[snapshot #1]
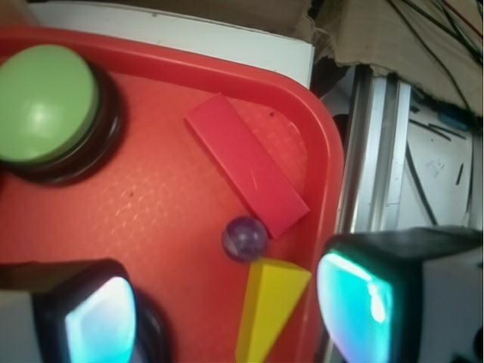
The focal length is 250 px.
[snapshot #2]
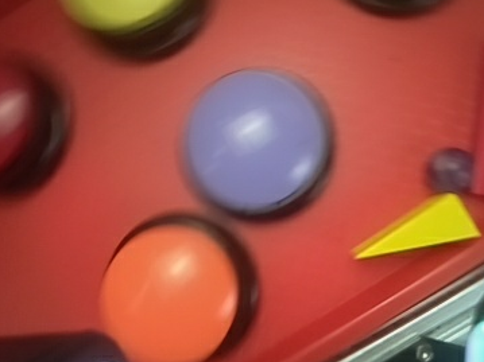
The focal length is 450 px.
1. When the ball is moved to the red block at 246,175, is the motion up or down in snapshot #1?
up
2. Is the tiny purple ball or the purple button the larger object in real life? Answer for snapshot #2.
purple button
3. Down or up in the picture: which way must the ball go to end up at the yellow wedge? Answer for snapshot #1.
down
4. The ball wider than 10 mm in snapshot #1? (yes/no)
yes
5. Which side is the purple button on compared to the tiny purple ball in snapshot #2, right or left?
left
